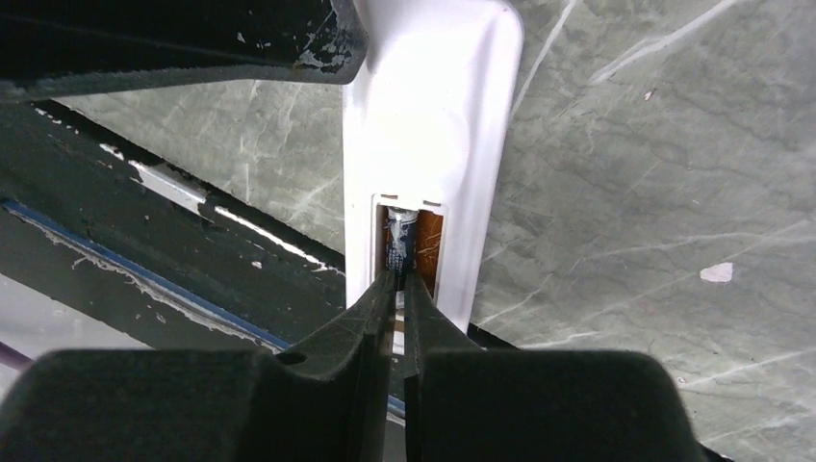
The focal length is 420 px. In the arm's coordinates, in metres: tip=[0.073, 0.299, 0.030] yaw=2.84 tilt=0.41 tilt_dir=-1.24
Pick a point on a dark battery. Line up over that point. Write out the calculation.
Dark battery: at (400, 225)
Spot straight below the gripper: (413, 252)
Offset right in the image ≈ 0.001 m
Offset up in the image ≈ 0.022 m
Image right, in the arm's axes = (cos(yaw), sin(yaw)) = (cos(2.84), sin(2.84)) = (-0.955, 0.297)
Image up, in the arm's axes = (-sin(yaw), cos(yaw)) = (-0.297, -0.955)
Move = offset right * image right + offset up * image up = 0.001 * (-0.955, 0.297) + 0.022 * (-0.297, -0.955) = (-0.007, -0.021) m
New position = tip + move = (0.073, 0.299) + (-0.007, -0.021) = (0.066, 0.278) m
Length of the move = sqrt((-0.007)^2 + (-0.021)^2) = 0.022 m
Lined up to begin with (within 0.02 m)? 0.022 >= 0.02, so no
